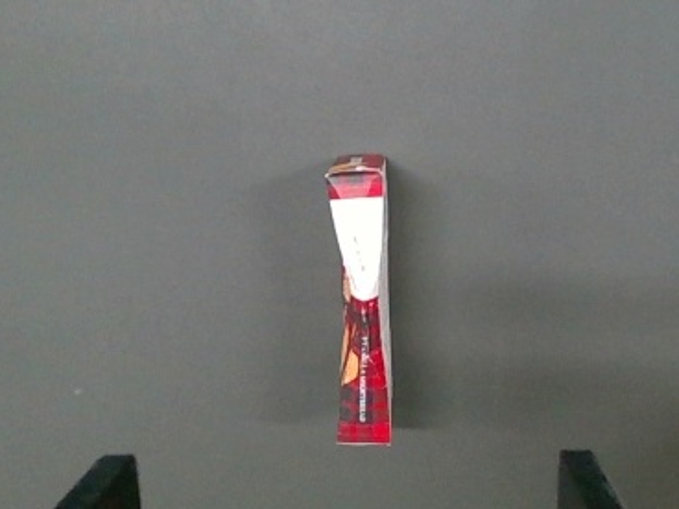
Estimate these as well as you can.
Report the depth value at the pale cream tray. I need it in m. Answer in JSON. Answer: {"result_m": null}
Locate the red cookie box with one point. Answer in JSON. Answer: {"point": [360, 303]}
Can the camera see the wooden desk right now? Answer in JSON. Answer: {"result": false}
